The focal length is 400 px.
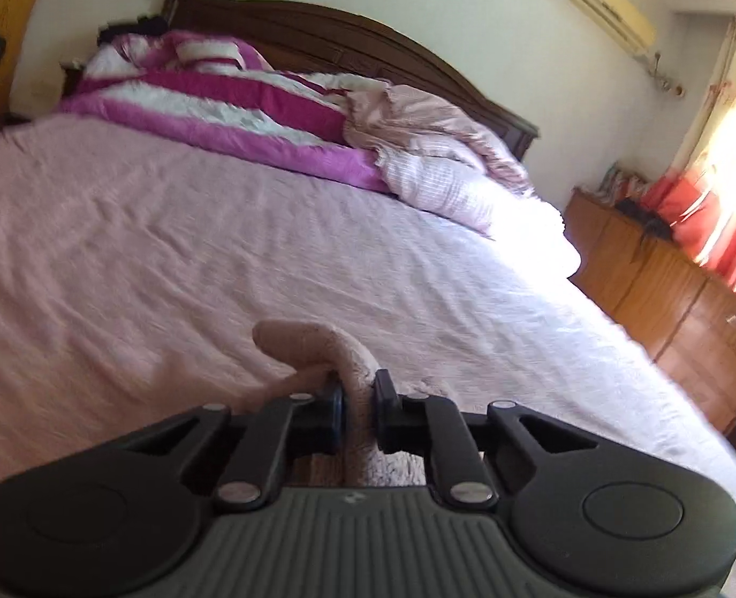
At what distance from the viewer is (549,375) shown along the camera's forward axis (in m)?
0.55

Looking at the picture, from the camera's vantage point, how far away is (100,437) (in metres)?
0.20

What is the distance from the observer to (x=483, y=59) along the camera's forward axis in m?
1.81

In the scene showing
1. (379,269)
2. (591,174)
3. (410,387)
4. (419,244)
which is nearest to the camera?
(410,387)

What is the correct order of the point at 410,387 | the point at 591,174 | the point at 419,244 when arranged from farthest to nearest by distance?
the point at 591,174, the point at 419,244, the point at 410,387

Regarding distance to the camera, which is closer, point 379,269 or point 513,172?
point 379,269

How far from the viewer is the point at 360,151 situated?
1092mm

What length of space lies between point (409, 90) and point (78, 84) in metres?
1.45

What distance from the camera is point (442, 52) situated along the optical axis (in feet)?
5.81

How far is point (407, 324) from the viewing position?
19.81 inches

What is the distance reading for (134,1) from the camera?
1345 mm

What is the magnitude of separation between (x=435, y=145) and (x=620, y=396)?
919 mm

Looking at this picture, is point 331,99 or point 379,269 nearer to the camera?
point 379,269

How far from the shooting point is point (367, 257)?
684mm

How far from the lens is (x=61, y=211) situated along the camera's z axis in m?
0.41

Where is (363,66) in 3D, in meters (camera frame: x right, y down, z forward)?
(-0.017, -1.143, 1.726)

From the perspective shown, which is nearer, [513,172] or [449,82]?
[513,172]

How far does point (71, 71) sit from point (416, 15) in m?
1.71

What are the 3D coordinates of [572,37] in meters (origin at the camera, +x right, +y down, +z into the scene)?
(1.244, -1.535, 1.762)

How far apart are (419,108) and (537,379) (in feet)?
4.13

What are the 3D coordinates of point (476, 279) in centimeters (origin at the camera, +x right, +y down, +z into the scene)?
(23.3, -4.0, 83.7)

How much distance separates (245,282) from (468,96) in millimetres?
1901

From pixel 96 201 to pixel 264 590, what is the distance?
61.1 cm
